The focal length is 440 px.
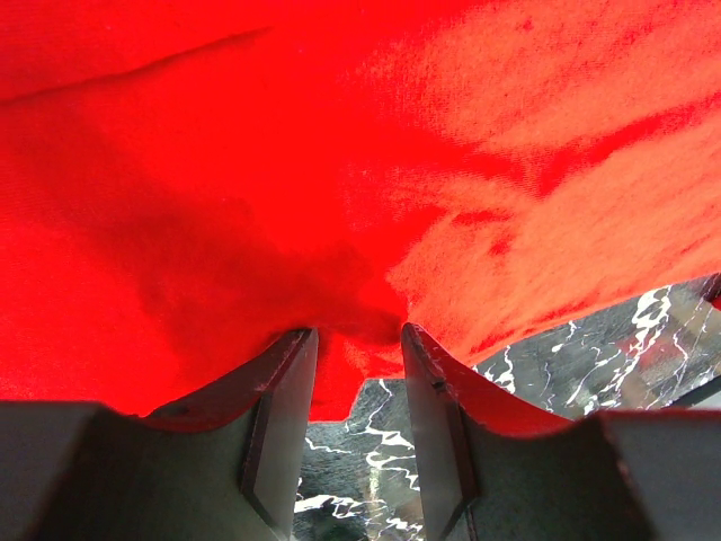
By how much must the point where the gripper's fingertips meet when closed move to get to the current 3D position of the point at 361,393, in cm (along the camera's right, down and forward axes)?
(0.1, 3.2, 4.0)

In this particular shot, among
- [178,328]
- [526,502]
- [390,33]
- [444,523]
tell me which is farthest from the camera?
[178,328]

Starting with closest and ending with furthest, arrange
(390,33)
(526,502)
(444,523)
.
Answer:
(526,502), (444,523), (390,33)

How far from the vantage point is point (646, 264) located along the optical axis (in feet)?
0.638

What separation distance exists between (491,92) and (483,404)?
0.278 ft

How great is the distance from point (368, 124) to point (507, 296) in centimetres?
9.5

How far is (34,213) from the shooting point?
0.326 feet

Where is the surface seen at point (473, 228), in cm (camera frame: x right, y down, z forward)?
(3.7, -1.5, 14.6)

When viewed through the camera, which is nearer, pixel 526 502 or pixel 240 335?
pixel 526 502

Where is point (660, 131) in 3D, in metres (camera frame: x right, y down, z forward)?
(0.103, -0.049, 0.149)

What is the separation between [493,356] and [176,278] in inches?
5.88

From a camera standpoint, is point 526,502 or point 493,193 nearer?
point 526,502

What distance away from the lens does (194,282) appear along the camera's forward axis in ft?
0.409

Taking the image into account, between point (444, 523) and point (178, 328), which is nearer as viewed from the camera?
point (444, 523)

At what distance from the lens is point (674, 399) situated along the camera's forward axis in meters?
0.371

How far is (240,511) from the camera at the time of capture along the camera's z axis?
0.068 m

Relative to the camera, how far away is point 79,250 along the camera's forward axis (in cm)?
10.8

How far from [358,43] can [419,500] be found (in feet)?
0.967

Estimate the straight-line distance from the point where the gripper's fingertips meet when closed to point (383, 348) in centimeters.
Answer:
1.8

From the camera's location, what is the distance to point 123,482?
4.0cm

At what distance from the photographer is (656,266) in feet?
0.649

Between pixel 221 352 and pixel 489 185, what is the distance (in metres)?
0.101

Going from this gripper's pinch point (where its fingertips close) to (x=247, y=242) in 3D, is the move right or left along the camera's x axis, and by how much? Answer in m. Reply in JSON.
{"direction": "left", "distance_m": 0.030}

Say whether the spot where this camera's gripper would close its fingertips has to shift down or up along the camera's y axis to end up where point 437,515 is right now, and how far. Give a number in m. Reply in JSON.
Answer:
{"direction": "down", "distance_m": 0.025}

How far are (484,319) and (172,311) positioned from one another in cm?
11.7

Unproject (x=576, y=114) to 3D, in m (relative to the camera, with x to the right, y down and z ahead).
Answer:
(0.066, -0.050, 0.135)

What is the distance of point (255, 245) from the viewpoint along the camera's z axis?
4.88 inches
